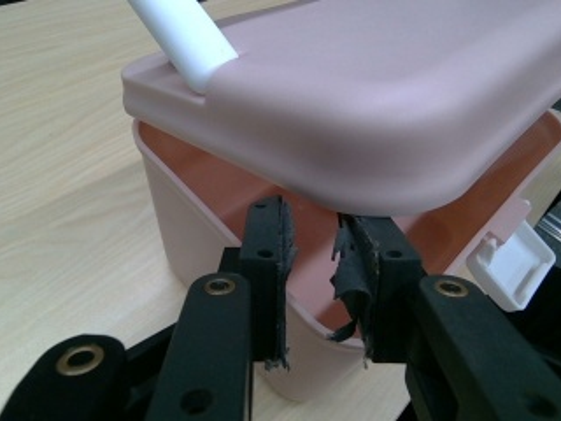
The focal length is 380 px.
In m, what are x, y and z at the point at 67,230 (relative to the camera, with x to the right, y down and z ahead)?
(-0.159, 0.015, 0.284)

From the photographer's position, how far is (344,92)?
0.085m

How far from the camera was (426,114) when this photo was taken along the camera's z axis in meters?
0.082

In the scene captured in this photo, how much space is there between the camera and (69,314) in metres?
0.247

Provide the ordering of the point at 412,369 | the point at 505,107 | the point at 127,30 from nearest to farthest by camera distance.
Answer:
1. the point at 412,369
2. the point at 505,107
3. the point at 127,30

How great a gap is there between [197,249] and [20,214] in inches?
6.95

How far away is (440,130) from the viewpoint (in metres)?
0.084

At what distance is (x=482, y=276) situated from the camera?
0.580 feet

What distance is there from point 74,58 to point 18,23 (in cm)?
10.0

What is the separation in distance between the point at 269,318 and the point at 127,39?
46.9 cm

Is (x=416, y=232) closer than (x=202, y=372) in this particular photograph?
No

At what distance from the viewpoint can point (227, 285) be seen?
0.239 ft

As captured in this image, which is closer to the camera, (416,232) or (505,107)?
(505,107)

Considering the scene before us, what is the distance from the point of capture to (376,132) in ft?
0.269

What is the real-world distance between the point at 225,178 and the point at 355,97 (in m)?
0.211

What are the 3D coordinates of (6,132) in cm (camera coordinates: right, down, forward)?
(-24.4, -6.9, 33.5)

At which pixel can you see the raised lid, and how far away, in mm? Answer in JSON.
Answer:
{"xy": [383, 97], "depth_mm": 82}

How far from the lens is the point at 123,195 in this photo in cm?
31.0
